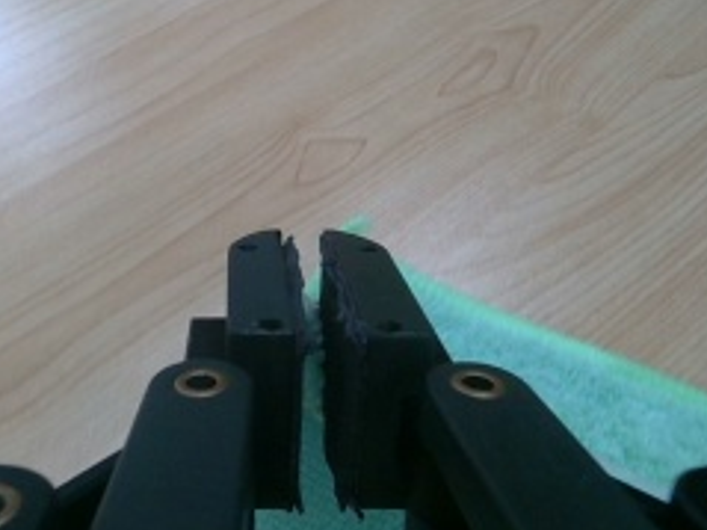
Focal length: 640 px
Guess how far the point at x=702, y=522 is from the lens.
6.5 centimetres
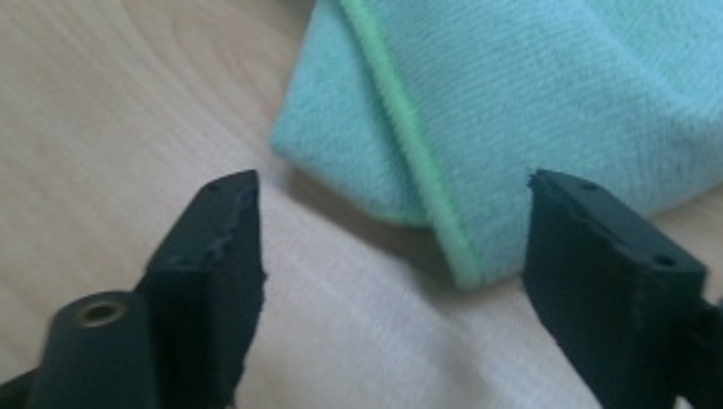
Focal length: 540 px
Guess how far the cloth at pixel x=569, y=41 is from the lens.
14.8 centimetres
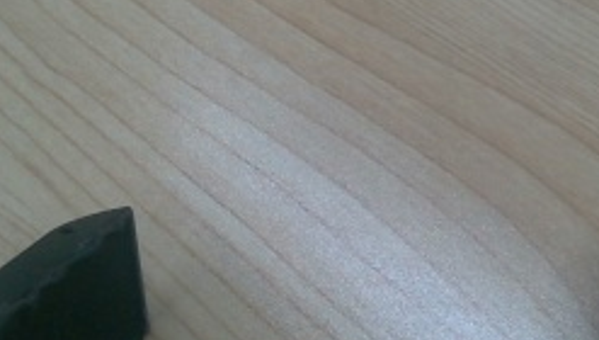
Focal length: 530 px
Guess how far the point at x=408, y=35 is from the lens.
12.6 centimetres
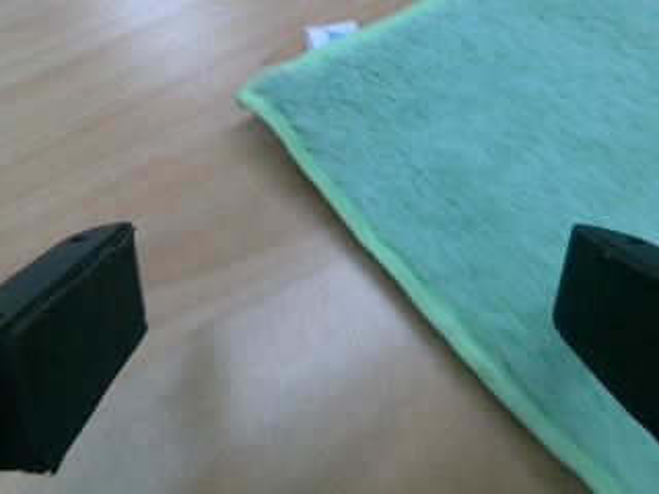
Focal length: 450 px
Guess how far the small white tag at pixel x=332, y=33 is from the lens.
17.5 centimetres
